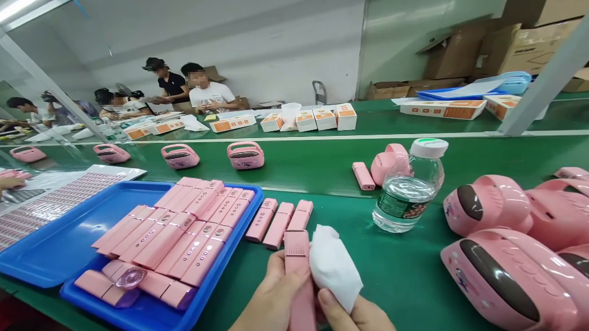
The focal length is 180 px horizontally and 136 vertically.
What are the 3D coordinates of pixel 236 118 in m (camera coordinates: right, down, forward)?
(-0.351, -0.369, 1.032)

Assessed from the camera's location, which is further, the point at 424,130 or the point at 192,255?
the point at 424,130

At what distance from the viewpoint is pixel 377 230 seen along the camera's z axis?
0.362 metres

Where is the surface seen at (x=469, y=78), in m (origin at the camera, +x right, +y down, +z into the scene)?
(1.882, -1.268, 2.249)

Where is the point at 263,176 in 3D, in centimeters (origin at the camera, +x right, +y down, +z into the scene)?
(-11.2, 5.2, 62.9)

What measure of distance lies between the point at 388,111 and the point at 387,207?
93.7 cm

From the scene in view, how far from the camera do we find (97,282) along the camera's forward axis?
0.826ft

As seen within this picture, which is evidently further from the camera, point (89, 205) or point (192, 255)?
point (89, 205)

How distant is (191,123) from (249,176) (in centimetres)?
84.3

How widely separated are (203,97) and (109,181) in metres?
1.446

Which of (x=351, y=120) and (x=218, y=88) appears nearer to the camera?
(x=351, y=120)

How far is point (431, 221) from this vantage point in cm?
38.1

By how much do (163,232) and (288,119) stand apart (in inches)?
32.62

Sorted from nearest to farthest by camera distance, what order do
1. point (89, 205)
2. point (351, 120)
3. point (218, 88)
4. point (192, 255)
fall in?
point (192, 255)
point (89, 205)
point (351, 120)
point (218, 88)

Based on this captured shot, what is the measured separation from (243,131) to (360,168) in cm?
79.0

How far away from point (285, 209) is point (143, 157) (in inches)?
51.25

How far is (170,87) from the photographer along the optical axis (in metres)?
1.953

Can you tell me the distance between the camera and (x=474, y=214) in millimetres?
314

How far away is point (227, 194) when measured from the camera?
0.417 metres

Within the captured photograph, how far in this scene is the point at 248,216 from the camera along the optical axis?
1.192ft

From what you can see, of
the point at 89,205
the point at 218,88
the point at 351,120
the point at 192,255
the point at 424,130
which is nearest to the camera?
the point at 192,255

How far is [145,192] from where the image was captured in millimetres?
551

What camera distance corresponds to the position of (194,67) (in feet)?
4.717
